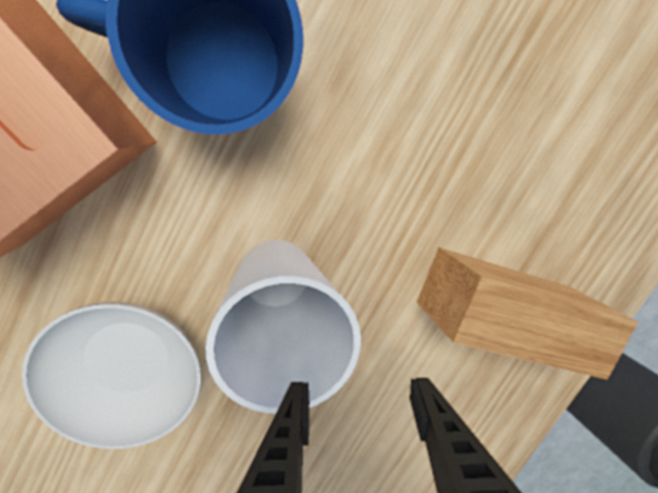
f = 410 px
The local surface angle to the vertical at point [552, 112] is 90°.
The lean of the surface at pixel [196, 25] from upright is 90°.
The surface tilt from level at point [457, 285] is 90°.
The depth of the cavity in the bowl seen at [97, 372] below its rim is 25 millimetres.
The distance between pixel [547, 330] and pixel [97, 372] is 291 millimetres.
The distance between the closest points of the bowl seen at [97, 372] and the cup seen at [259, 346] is 35 millimetres.
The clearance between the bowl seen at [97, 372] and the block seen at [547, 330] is 154 millimetres.
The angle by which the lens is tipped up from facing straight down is 19°.
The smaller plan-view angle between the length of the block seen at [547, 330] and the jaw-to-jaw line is 21°.
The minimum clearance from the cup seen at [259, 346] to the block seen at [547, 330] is 74 millimetres.
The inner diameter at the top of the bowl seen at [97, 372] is 97 millimetres.
